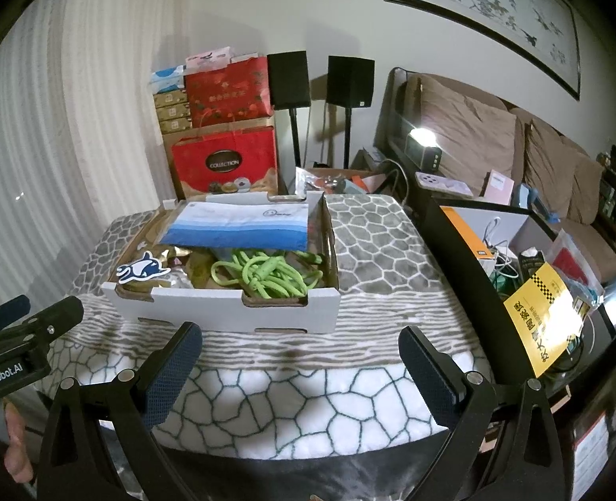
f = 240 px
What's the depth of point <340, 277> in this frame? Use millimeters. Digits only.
288
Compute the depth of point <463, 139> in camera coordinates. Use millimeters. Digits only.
753
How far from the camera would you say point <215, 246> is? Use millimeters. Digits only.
248
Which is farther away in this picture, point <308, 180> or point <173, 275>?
point <308, 180>
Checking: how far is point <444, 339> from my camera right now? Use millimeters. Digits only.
215
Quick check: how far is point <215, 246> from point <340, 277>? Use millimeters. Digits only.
147
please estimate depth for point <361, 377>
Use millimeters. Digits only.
192
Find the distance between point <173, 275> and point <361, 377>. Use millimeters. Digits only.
202
